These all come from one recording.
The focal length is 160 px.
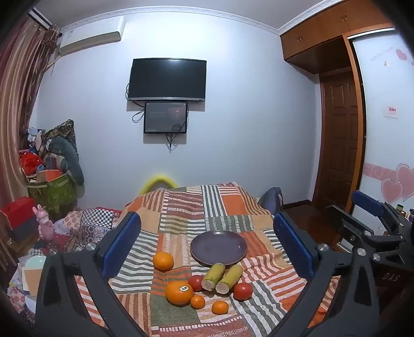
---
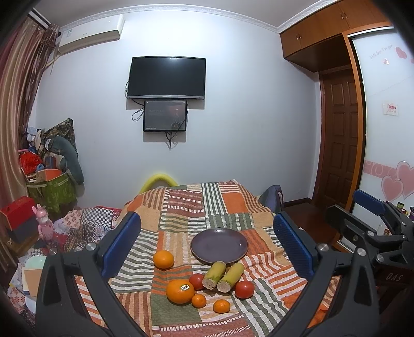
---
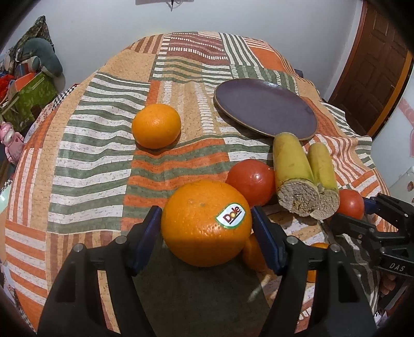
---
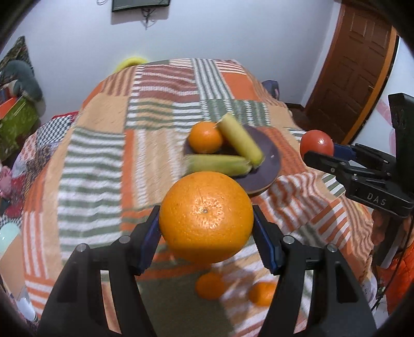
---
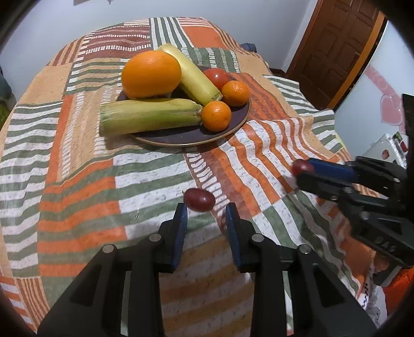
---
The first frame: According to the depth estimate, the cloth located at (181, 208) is 0.73 metres from the camera.
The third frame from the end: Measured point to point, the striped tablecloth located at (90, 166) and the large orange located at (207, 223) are 0.17 metres apart.
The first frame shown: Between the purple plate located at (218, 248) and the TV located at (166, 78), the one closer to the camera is the purple plate.
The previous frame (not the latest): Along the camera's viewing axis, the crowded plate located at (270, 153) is 0.31 metres out.
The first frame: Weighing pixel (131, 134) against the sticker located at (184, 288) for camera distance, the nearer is the sticker located at (184, 288).
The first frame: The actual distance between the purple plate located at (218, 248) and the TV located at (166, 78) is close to 1.41 metres.
